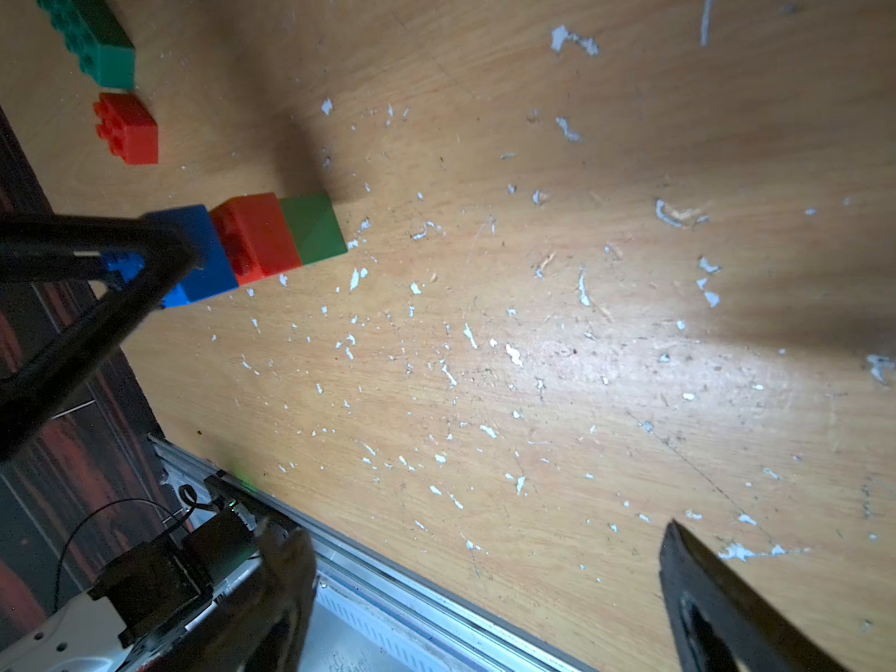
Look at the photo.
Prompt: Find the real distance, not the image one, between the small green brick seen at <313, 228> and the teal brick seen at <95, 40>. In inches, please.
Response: About 8.2 inches

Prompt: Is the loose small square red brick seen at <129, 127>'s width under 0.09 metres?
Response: Yes

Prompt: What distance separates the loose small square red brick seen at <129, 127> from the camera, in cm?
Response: About 25.8 centimetres

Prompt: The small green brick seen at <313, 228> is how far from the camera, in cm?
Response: About 19.4 centimetres

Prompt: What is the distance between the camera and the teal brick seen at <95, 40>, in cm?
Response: About 24.0 centimetres

